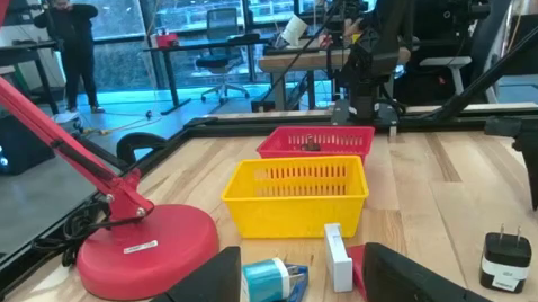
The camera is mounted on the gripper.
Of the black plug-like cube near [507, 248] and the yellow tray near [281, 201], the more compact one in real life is the black plug-like cube.
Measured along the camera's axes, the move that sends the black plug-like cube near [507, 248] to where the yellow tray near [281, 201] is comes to 18.2 centimetres left, 3.7 centimetres up and 7.6 centimetres forward.
